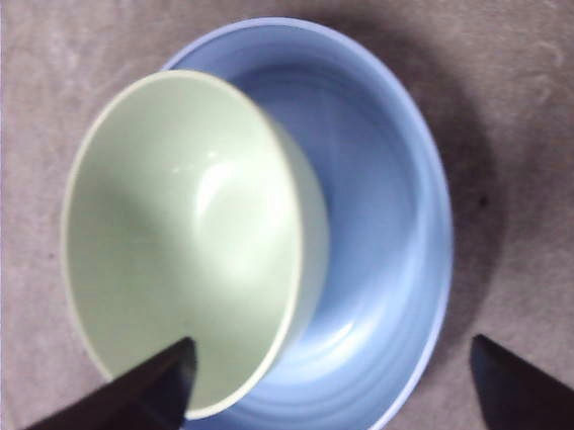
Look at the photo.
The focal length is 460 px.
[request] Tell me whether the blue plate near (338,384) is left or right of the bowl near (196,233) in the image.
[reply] right
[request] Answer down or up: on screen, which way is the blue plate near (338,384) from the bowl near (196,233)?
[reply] down
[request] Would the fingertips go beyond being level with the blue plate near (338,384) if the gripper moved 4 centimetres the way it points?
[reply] no
